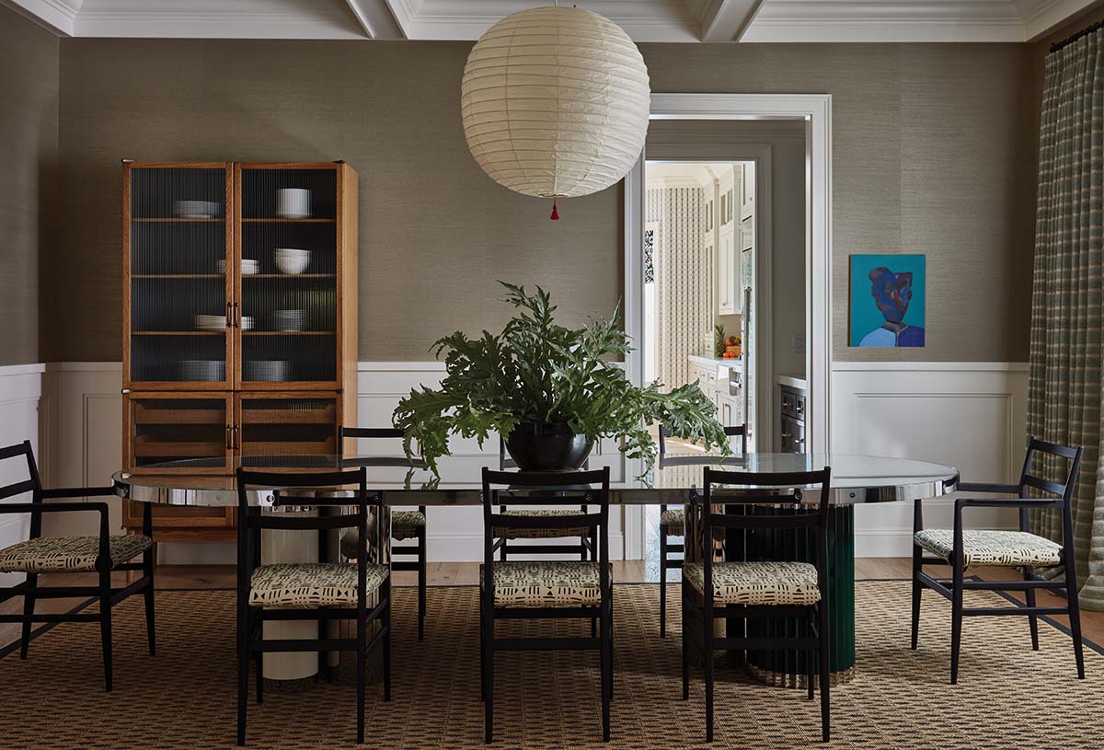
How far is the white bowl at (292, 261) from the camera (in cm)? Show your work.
Edges: (274, 261), (309, 261)
True size: about 18.0 cm
Size in pixels = 309 - 274 = 35 px
Focal length: about 970 px
Depth = focal length * true size / size in pixels = 970 * 18.0 / 35 = 498.9 cm
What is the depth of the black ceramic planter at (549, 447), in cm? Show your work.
Edges: (505, 447), (593, 447)
True size: about 30.4 cm
Size in pixels = 593 - 505 = 88 px
Depth = focal length * true size / size in pixels = 970 * 30.4 / 88 = 335.1 cm
